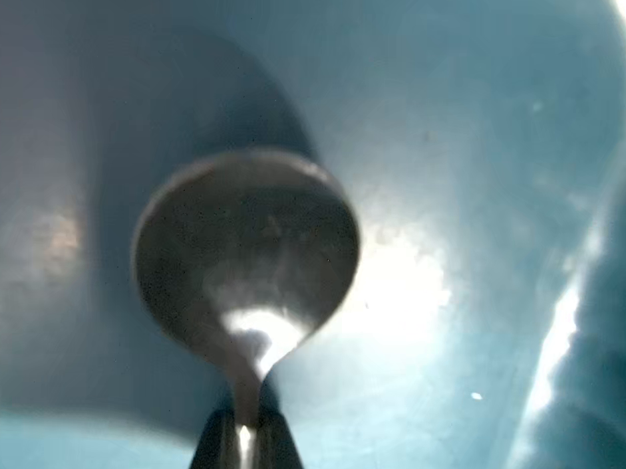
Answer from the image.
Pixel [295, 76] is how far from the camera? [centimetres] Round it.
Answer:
6
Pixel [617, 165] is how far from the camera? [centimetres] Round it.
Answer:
8
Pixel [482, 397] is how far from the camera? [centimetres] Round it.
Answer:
11
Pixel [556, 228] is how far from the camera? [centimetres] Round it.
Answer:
9
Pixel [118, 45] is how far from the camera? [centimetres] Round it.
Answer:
6
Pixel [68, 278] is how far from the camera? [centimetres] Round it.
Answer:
7
